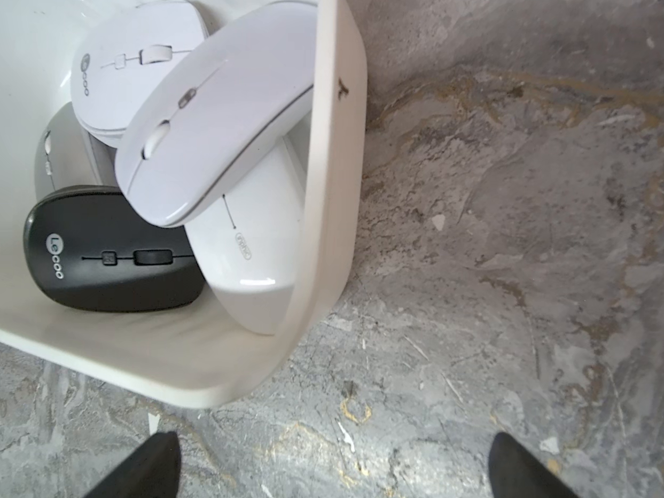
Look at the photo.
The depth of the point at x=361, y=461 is 16.3 centimetres.
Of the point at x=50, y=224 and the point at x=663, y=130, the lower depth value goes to the point at x=663, y=130.
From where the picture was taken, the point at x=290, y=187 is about 14.7 centimetres away.
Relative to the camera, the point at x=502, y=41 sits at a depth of 13.8 centimetres.
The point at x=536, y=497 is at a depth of 7.3 centimetres.
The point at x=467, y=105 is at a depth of 14.4 centimetres.
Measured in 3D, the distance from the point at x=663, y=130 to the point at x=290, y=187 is 13.2 centimetres.
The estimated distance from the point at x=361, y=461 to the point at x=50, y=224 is 18.1 centimetres.
